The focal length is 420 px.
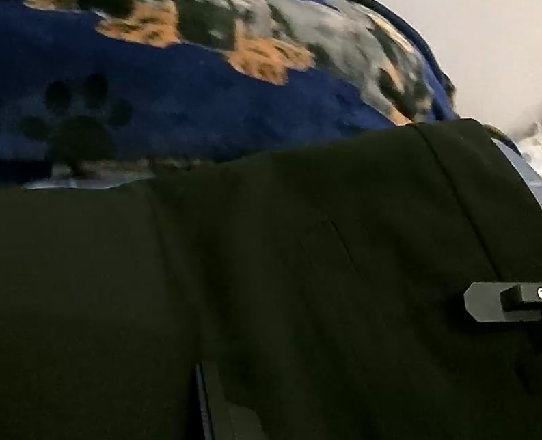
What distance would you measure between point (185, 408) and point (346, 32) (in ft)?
1.267

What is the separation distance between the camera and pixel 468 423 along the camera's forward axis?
13.6 cm

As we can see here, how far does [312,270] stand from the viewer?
0.159 m

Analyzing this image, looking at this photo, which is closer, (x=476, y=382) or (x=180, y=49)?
(x=476, y=382)

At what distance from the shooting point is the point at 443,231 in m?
0.186

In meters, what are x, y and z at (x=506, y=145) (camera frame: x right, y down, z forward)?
(0.483, -0.154, 0.742)

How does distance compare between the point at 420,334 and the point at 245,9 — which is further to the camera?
the point at 245,9

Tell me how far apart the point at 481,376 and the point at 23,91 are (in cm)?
30.2

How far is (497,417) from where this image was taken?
13.9 cm

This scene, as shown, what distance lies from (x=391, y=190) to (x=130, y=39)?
0.683 feet

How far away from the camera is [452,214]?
19.3 centimetres

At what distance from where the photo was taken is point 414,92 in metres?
0.437

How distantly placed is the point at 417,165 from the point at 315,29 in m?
0.221

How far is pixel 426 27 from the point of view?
0.610m

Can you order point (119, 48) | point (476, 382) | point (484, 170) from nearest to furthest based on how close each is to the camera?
point (476, 382) < point (484, 170) < point (119, 48)

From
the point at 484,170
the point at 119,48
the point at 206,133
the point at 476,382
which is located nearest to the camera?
the point at 476,382

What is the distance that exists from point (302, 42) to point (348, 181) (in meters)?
0.208

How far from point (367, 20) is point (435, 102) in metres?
0.127

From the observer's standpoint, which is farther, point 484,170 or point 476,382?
point 484,170

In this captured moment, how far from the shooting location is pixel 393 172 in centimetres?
20.3

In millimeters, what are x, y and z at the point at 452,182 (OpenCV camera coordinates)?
(95, -20, 203)

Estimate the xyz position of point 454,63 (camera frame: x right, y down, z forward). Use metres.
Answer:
(0.358, -0.291, 0.697)

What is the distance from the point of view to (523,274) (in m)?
0.181
